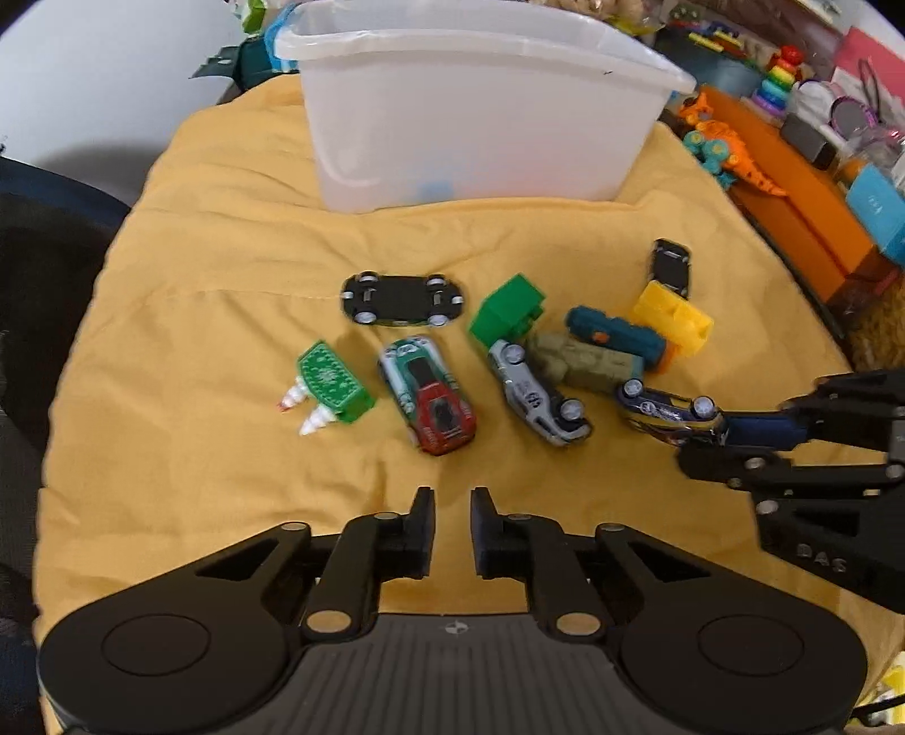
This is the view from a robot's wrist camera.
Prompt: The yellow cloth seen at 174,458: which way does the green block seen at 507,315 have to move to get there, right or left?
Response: left

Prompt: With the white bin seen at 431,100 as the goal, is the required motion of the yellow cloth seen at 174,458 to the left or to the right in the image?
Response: right

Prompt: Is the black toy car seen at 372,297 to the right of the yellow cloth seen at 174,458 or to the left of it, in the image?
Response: right

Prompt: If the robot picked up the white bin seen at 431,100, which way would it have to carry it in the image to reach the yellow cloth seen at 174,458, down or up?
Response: down

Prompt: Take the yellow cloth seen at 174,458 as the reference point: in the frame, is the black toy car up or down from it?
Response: up

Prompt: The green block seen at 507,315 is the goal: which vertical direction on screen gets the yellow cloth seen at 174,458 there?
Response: up

